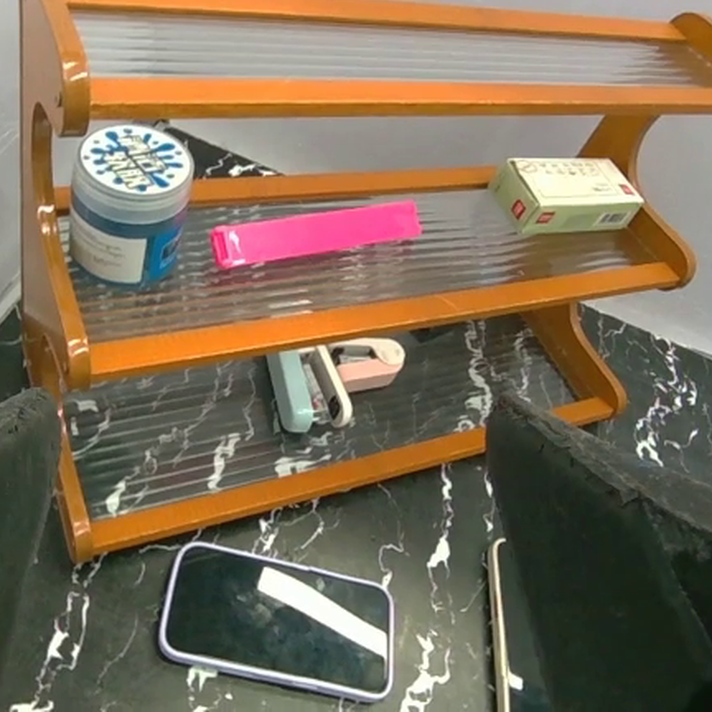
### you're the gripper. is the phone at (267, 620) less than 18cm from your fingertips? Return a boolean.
False

